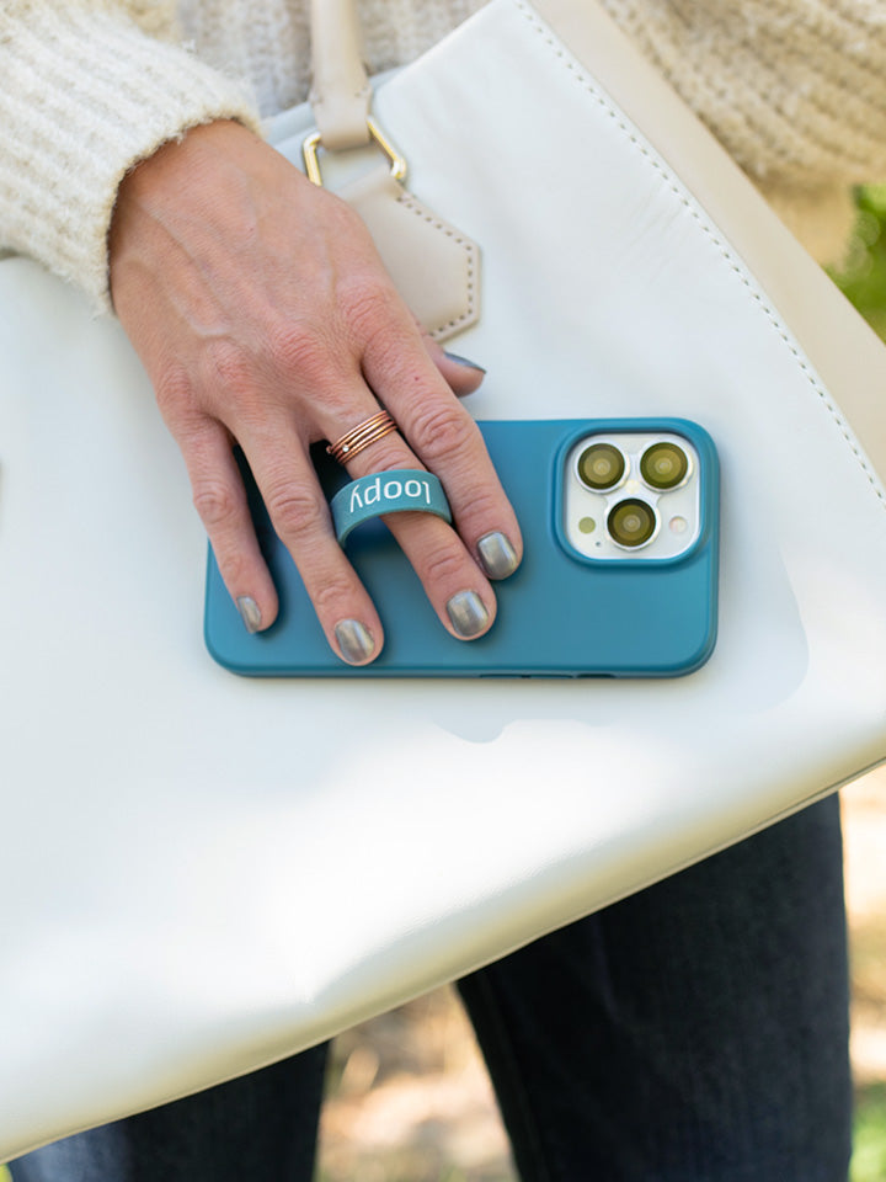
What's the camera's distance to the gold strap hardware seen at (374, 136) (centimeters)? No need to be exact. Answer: 52 cm
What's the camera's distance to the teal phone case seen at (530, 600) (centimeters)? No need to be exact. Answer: 48 cm
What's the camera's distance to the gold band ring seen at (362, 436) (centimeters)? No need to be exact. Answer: 47 cm
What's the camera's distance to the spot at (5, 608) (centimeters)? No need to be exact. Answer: 51 cm
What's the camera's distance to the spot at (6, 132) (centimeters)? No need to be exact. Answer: 50 cm
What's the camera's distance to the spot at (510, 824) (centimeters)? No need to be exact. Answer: 47 cm
